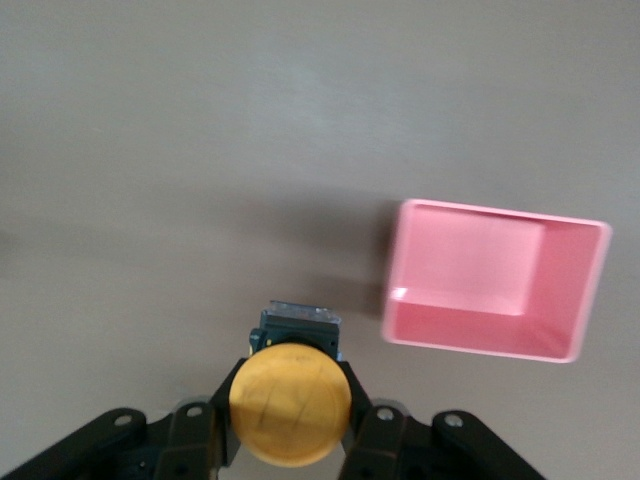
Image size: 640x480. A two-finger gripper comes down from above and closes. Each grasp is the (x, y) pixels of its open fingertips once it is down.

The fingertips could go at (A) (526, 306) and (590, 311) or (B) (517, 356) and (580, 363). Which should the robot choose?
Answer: A

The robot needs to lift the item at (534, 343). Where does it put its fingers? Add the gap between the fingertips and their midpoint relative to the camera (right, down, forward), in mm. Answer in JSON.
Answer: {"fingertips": [[503, 227], [518, 193]], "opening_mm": 28, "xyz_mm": [148, -24, 302]}

